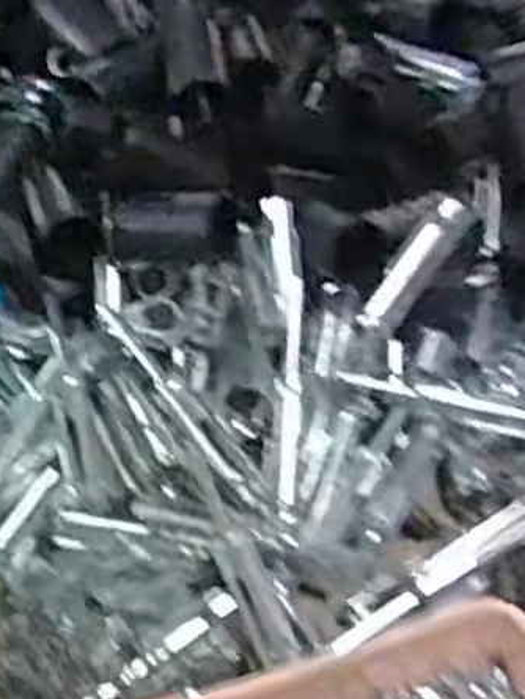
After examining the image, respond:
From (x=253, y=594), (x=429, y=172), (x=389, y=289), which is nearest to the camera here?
(x=253, y=594)

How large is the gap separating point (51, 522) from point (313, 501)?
126 millimetres

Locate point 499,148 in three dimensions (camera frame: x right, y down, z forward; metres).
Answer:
(0.137, -0.114, 0.674)

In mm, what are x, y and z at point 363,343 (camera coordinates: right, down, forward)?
(52, -3, 586)

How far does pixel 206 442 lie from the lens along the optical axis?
1.743 ft

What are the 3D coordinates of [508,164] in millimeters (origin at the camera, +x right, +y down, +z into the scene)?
(141, -104, 665)

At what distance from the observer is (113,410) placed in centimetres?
55.4

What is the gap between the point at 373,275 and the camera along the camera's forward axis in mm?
587

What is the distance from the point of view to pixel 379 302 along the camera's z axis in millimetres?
581

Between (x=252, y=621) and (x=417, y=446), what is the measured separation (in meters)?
0.156

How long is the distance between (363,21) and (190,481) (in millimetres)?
363

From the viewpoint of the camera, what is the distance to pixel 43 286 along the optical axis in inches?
23.66

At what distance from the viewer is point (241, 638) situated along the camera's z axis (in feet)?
1.523

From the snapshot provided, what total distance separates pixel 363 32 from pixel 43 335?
305mm

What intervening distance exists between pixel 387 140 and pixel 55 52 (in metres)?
0.214

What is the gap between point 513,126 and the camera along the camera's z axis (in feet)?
2.191

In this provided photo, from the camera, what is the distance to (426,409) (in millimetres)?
577

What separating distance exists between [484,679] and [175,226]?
27.3 cm

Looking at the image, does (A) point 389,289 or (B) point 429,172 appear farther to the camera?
(B) point 429,172

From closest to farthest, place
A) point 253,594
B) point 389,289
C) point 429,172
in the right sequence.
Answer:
point 253,594 → point 389,289 → point 429,172

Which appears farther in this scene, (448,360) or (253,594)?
(448,360)

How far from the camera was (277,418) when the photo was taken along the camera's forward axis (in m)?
0.544

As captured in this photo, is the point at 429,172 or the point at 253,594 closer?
the point at 253,594
